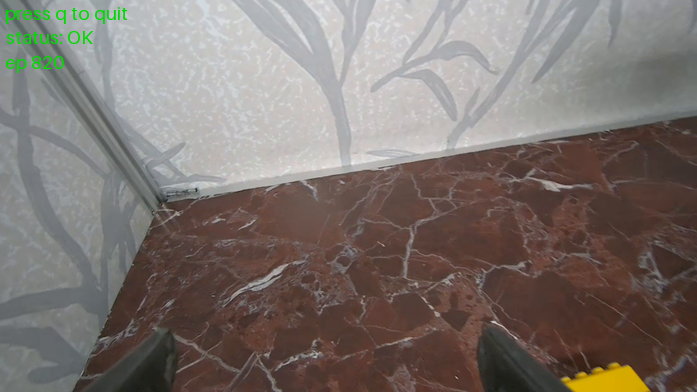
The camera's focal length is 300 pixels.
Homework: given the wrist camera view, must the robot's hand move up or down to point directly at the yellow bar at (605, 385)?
Down in the wrist-cam view.
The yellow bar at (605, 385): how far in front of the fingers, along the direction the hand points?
Estimated 9.4 cm.
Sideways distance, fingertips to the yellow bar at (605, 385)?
Looks like 24.5 cm to the right.
